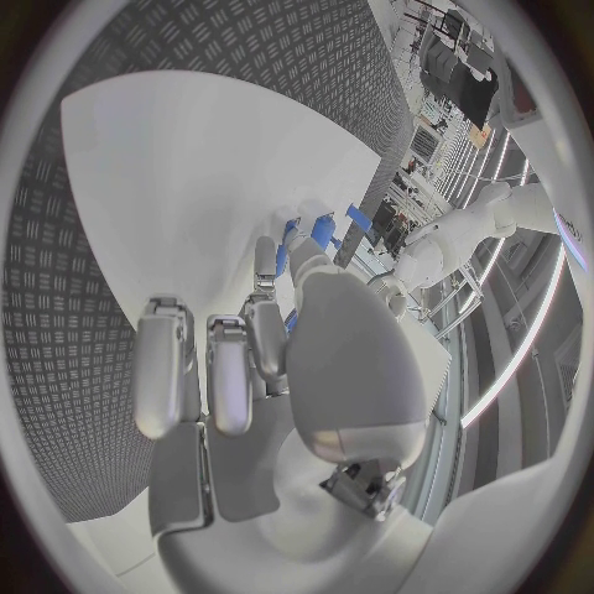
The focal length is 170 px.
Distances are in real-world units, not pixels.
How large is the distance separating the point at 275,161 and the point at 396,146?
412mm

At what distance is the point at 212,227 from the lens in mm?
84

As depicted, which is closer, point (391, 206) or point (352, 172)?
point (352, 172)

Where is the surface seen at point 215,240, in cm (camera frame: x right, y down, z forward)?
(-4.5, -2.7, 9.2)

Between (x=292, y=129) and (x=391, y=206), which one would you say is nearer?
(x=292, y=129)

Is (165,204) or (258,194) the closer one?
(165,204)

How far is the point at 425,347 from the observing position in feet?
3.432

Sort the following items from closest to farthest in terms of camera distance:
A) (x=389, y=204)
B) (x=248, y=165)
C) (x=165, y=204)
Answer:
(x=165, y=204) → (x=248, y=165) → (x=389, y=204)

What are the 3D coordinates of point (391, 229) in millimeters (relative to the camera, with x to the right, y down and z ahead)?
(1049, -564, 1516)

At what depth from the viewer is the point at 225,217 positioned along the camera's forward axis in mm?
88

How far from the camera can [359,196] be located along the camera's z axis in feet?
0.857

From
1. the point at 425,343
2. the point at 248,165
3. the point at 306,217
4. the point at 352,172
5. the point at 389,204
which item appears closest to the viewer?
the point at 248,165

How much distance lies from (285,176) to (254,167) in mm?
30

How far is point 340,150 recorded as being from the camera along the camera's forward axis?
0.139m

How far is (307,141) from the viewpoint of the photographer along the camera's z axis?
0.330 feet

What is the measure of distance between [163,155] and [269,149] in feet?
0.192

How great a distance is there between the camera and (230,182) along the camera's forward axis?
0.253 ft

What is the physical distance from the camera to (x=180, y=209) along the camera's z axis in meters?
0.063

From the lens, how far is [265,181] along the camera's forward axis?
0.095 meters

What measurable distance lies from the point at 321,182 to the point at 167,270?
14.2cm

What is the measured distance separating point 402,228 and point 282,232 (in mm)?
1849

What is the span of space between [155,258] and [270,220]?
0.272 ft

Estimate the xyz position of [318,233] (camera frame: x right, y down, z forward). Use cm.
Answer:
(2.5, -4.7, 15.1)
